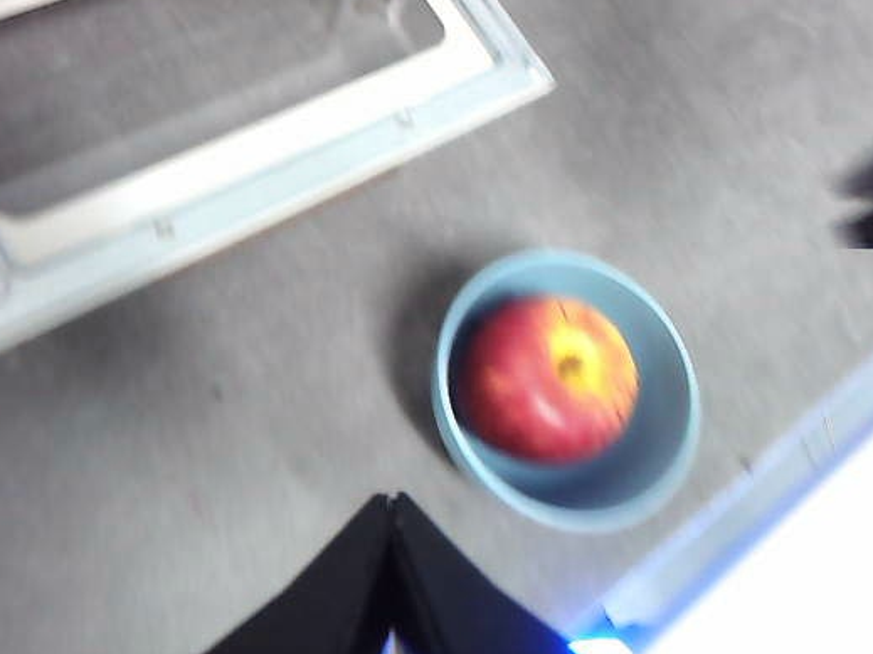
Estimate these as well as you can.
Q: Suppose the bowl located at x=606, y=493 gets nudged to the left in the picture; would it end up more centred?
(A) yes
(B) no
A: A
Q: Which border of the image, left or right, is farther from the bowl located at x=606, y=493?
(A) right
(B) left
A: B
